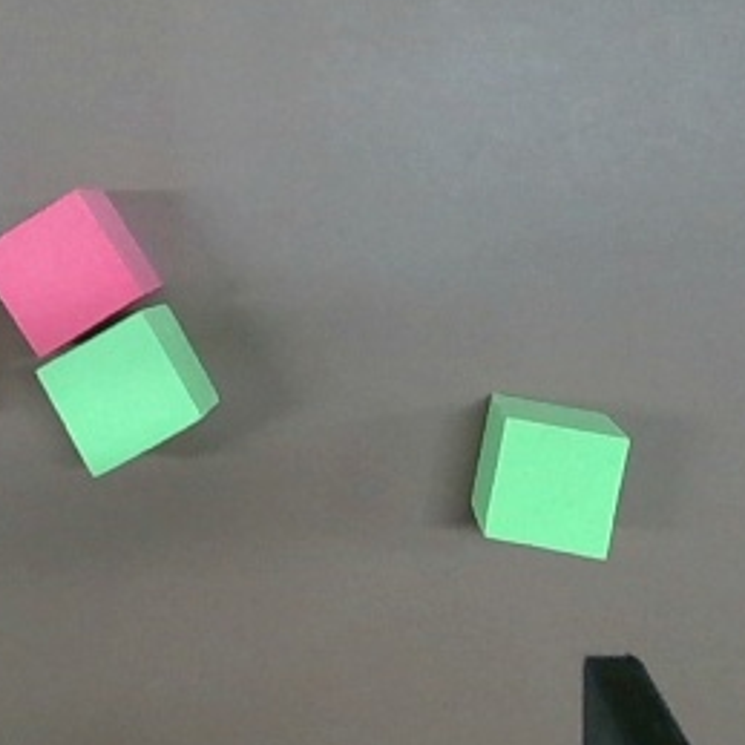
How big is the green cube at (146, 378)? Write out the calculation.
Physical size: about 7.1 cm
Edge pixels: (63, 425), (194, 352)
Apparent size = sqrt((194 - 63)^2 + (425 - 352)^2) = 150 px
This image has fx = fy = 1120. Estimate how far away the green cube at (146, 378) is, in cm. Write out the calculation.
Depth = focal length * physical size / apparent size = 1120 * 7.1 / 150 = 53.0 cm
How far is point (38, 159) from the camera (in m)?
0.578
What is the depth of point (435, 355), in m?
0.581
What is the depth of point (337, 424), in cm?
58.5
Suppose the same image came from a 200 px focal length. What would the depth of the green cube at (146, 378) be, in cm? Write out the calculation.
Depth = focal length * physical size / apparent size = 200 * 7.1 / 150 = 9.5 cm
